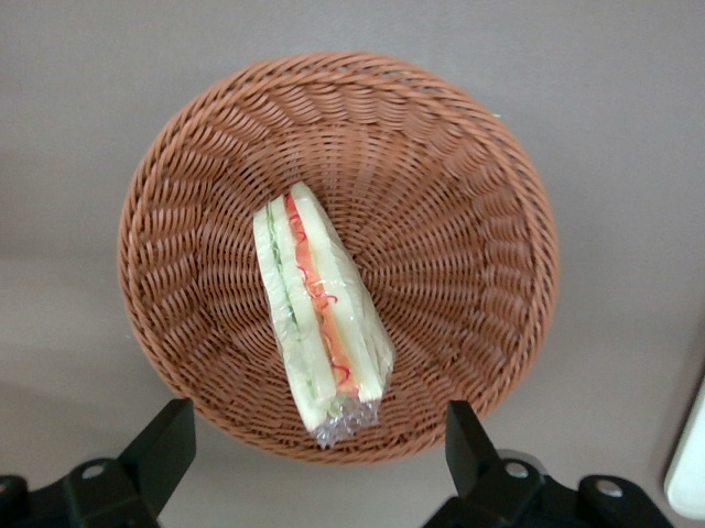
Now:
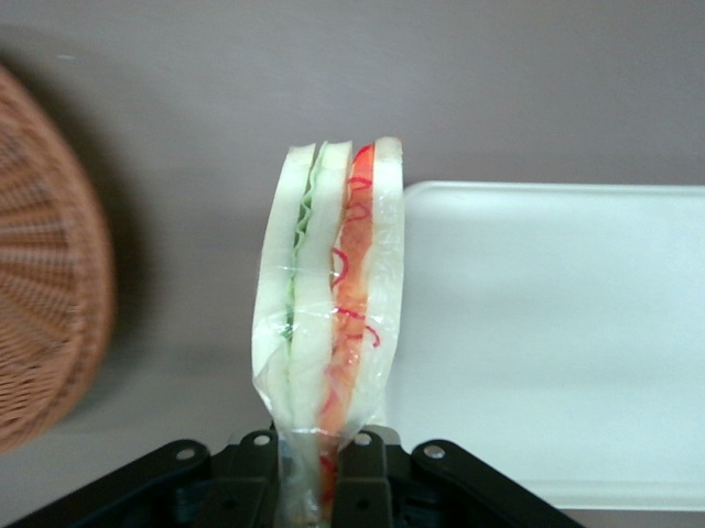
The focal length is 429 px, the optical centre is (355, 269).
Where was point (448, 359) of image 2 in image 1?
out of view
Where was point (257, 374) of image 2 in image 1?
moved
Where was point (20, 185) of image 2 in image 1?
[435, 227]
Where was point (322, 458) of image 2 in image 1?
moved
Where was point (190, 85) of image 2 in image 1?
[599, 143]
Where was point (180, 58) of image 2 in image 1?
[597, 119]
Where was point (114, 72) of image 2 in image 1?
[534, 128]
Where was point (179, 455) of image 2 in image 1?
on the gripper
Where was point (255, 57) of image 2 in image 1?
[667, 121]
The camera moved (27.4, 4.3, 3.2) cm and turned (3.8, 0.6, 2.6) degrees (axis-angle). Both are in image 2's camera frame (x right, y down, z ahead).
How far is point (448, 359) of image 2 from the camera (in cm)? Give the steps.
Same point in image 1: out of view, so can't triangulate
Depth by eye: about 32.7 cm
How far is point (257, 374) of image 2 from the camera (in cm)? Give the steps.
Same point in image 1: it moved, so can't triangulate
Depth by eye: about 12.3 cm
